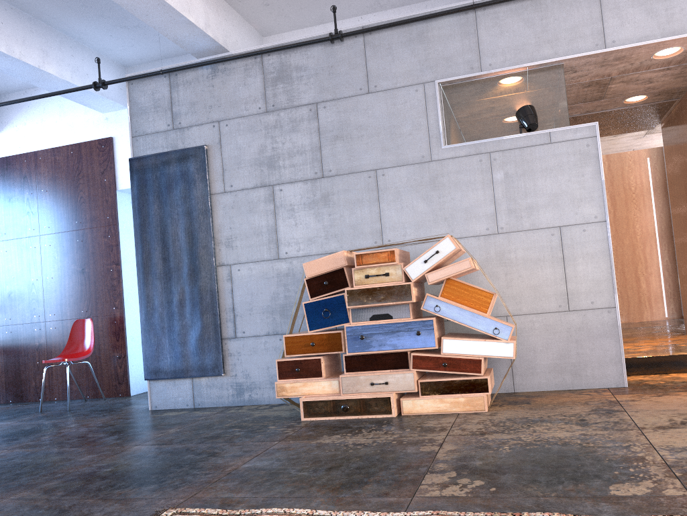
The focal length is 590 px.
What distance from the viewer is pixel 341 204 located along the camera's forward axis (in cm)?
538

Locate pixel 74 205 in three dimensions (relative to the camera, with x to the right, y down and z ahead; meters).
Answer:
(-3.64, -0.81, 7.36)

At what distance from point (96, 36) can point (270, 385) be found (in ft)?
13.8

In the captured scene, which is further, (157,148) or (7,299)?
(7,299)

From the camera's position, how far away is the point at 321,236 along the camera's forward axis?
5.43 m

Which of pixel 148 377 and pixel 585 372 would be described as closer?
pixel 585 372

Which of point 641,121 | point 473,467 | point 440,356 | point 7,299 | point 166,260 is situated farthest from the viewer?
point 7,299

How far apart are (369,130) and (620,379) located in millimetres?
2980

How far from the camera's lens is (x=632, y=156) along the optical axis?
9331mm

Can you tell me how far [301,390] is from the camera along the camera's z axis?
466 cm

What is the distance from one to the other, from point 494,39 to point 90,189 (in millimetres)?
5107

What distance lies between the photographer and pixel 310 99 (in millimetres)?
5489

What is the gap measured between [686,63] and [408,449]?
14.2 ft

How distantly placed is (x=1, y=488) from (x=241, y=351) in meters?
2.45

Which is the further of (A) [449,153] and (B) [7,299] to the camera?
(B) [7,299]

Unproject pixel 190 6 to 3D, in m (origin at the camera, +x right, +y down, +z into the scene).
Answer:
(-1.58, -2.33, 5.25)

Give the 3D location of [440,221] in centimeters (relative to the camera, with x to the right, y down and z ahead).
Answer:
(62, -43, 514)

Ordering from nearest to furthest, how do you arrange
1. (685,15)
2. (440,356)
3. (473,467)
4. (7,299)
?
(473,467) < (440,356) < (685,15) < (7,299)

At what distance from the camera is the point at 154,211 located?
5.84 metres

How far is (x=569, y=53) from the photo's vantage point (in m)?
4.90

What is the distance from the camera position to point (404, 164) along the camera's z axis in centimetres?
524

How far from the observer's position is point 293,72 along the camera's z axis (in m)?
5.54

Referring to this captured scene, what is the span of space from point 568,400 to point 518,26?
3.09 m
